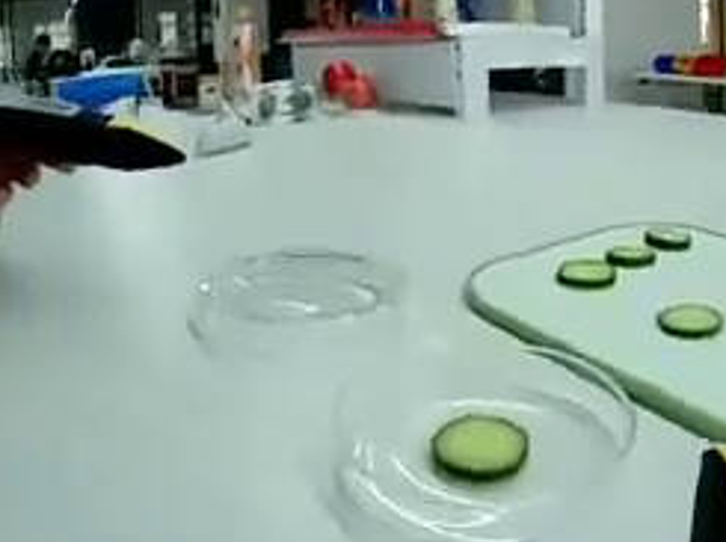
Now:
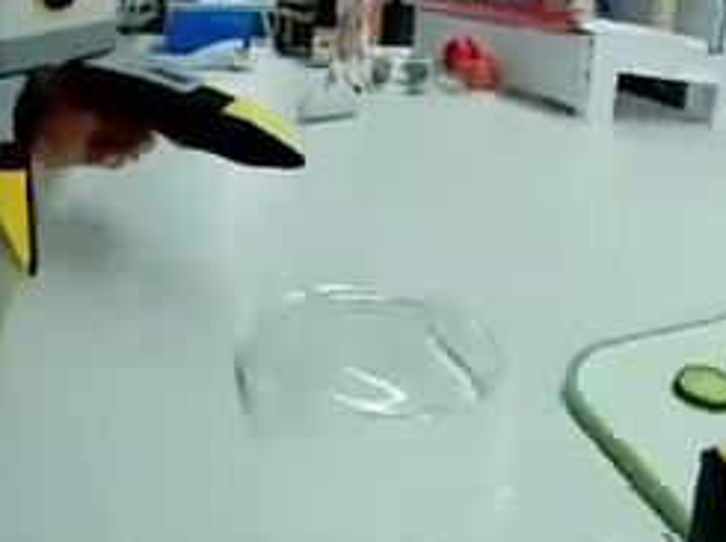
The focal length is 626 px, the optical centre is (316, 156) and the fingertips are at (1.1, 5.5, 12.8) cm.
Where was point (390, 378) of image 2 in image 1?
[320, 302]
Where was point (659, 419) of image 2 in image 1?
[546, 299]
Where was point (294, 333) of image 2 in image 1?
[233, 283]
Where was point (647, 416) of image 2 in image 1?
[535, 299]
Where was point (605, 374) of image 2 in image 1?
[497, 279]
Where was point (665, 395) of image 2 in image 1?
[550, 284]
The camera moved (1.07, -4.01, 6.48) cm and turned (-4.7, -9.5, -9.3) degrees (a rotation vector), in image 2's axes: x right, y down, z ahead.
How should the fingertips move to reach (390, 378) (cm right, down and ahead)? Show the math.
Same point in image 1: (320, 302)
Lens distortion: small
Corrected for the turn = (320, 302) rotated by (4.7, 9.5, 9.3) degrees = (404, 257)
Disparity in y = 257 - 378 = -121 px
Pixels from centre = 257 - 156 = 101 px
Depth = (focal length × move down - pixels from centre × move ahead) / disparity = (626 × (-4.01) - 101 × 6.48) / (-121) = (-2510.26 - 654.48) / (-121) = -3164.74 / (-121) = 26.2 cm
Right of the camera ≈ 3.2 cm
Down from the camera ≈ 9.7 cm
Offset = (right, down, depth) - fingertips = (3.2, 9.7, 26.2) - (1.1, 5.5, 12.8) = (2.1, 4.2, 13.4) cm
Is that point where the fingertips would close? no
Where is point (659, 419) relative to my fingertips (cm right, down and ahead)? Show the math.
Same point in image 1: (546, 299)
Lens distortion: too large to triangulate
Estimated depth ≈ 21.7 cm
Right of the camera ≈ 14.3 cm
Down from the camera ≈ 11.0 cm
Offset = (right, down, depth) - fingertips = (14.3, 11.0, 21.7) - (1.1, 5.5, 12.8) = (13.2, 5.5, 8.9) cm
Is that point where the fingertips would close? no
